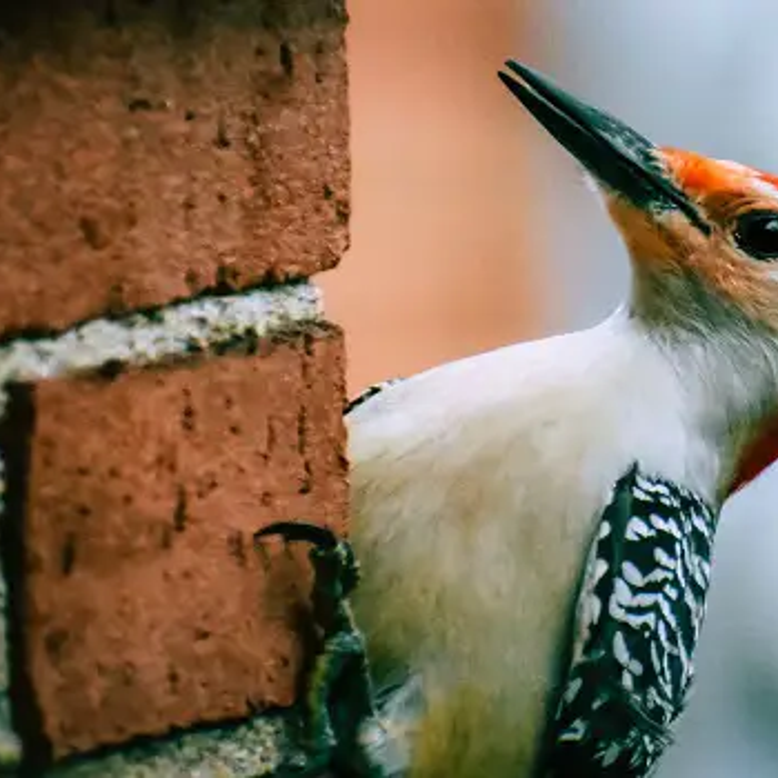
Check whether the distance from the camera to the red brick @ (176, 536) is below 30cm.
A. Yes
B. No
B.
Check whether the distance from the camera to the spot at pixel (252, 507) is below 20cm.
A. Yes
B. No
B.
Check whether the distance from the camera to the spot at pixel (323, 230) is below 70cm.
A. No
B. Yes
B.
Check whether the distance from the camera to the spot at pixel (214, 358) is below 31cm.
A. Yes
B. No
B.
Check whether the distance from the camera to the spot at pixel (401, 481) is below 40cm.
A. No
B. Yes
A.
